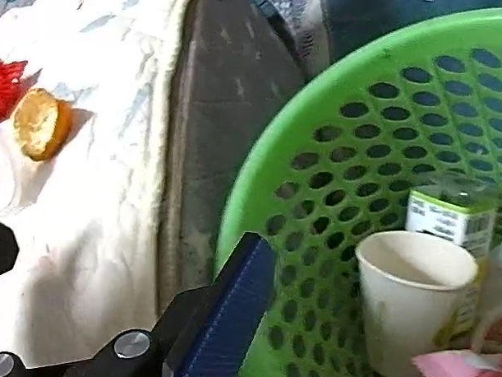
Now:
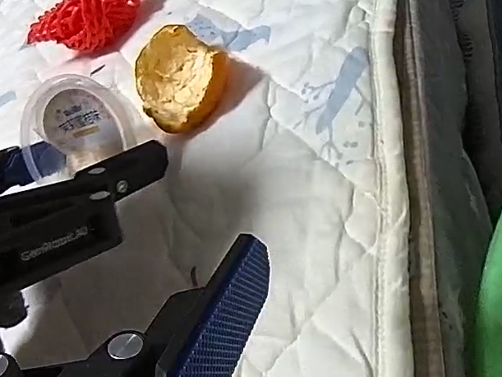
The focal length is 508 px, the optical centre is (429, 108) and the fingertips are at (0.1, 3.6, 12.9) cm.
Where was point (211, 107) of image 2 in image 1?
[60, 140]
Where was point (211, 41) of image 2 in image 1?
[65, 98]
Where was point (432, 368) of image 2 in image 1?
[169, 273]
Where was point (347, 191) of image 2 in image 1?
[128, 173]
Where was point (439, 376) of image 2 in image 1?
[173, 277]
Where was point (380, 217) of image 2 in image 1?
[145, 185]
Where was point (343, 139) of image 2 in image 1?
[130, 142]
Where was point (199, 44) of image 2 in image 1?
[55, 100]
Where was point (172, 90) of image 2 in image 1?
[39, 134]
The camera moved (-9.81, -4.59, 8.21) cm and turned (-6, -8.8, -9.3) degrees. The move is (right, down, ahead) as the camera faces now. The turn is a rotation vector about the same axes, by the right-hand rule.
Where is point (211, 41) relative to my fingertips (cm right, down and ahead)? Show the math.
In image 1: (65, 98)
Lens distortion: too large to triangulate
Estimated depth ≈ 27.9 cm
Right of the camera ≈ -12.9 cm
Down from the camera ≈ -4.0 cm
From the fingertips = (right, down, depth) - fingertips = (-12.9, -4.0, 27.9) - (0.1, 3.6, 12.9) = (-13.0, -7.6, 15.0) cm
Would the fingertips close on that exact spot? no
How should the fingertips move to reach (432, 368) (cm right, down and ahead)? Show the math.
In image 1: (169, 273)
Lens distortion: large, but it has little effect on this depth
With the camera's turn undone = (169, 273) rotated by (6, 8.8, 9.3) degrees = (249, 174)
Disparity in y = 174 - 368 = -194 px
Pixels from centre = 174 - 108 = 66 px
Depth = (focal length · move down - pixels from centre · move ahead) / disparity = (508 · (-4.59) - 66 · 8.21) / (-194) = (-2331.72 - 541.86) / (-194) = -2873.58 / (-194) = 14.8 cm
Right of the camera ≈ 0.1 cm
Down from the camera ≈ 8.3 cm
From the fingertips = (right, down, depth) - fingertips = (0.1, 8.3, 14.8) - (0.1, 3.6, 12.9) = (0.0, 4.7, 1.9) cm
Would the fingertips close on that exact spot? no
